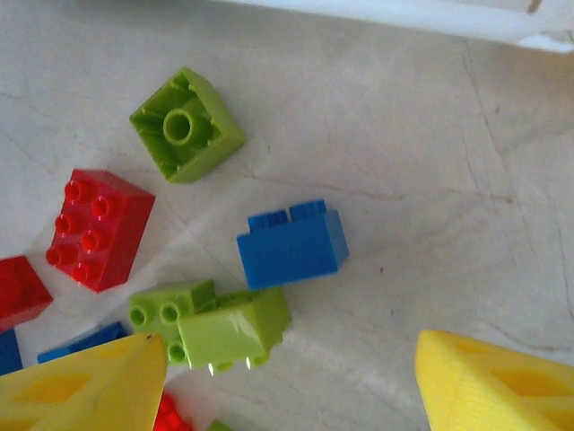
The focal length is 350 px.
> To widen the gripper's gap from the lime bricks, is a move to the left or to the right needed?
Right.
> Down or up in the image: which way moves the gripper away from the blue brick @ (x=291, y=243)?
Down.
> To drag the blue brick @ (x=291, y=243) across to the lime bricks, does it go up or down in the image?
Down.
